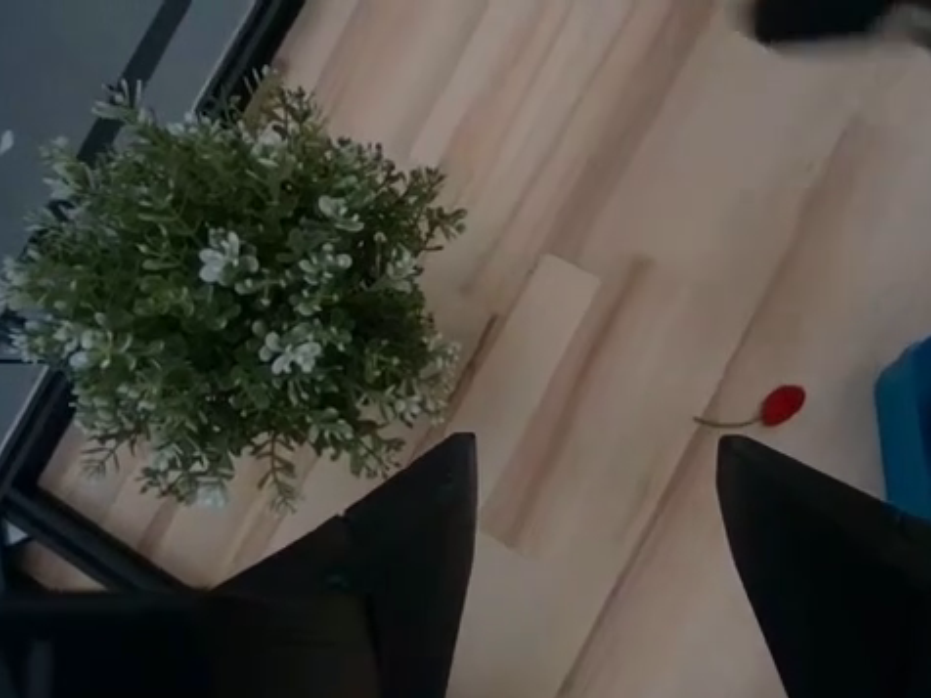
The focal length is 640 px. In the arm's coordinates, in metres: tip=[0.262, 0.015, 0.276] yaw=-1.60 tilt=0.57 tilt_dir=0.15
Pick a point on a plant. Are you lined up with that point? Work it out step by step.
Plant: pixel (231, 294)
Spot straight below the gripper: (612, 486)
Gap right in the image ≈ -0.135 m
Gap up in the image ≈ 0.067 m
Image right, in the arm's axes = (cos(yaw), sin(yaw)) = (cos(-1.60), sin(-1.60)) = (-0.029, -1.000)
Image up, in the arm's axes = (-sin(yaw), cos(yaw)) = (1.000, -0.029)
Move = gap right × image right + gap up × image up = -0.135 × (-0.029, -1.000) + 0.067 × (1.000, -0.029) = (0.071, 0.133) m
Target = tip + move = (0.262, 0.015) + (0.071, 0.133) = (0.333, 0.148) m
Length of the move = √(0.071² + 0.133²) = 0.151 m
Lined up (within 0.02 m)? 0.151 ≥ 0.02, so no
